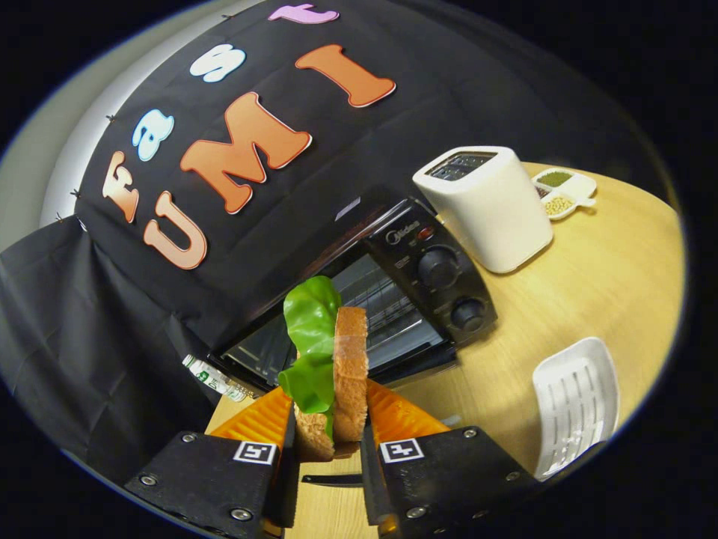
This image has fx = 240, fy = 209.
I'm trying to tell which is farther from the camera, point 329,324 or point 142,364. point 142,364
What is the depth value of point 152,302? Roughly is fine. ~771 millimetres
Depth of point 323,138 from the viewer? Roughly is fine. ~550 millimetres
